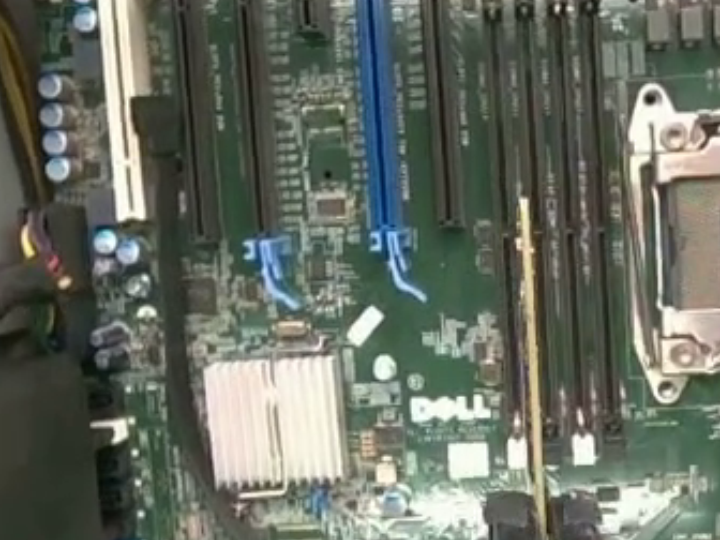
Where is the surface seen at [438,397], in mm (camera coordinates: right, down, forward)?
(27, 43, 284)

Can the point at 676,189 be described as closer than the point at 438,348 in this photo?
Yes

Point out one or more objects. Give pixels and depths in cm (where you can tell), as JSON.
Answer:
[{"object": "ram", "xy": [528, 367]}, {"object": "silver heatsink", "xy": [275, 423], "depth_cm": 28.8}, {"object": "motherboard", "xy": [431, 367], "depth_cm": 28.4}]

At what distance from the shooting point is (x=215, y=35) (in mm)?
289

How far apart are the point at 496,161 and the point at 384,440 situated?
10.1 cm

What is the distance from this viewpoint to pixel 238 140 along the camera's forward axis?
0.952ft

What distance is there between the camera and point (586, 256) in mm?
269

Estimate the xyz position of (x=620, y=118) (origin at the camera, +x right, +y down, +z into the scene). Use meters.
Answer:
(0.084, -0.049, 0.264)

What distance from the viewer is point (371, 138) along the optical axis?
0.895ft

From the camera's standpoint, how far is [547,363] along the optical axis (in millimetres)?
273

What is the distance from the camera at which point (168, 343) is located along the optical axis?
0.292m

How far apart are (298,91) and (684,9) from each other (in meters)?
0.127

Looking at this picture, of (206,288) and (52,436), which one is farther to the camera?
(206,288)

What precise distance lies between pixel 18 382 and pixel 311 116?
0.120 m

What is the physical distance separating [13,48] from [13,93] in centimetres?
1.4

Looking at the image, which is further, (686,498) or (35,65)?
(35,65)

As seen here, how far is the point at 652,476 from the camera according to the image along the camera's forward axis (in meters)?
0.272

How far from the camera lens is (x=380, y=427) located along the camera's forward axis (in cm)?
28.9
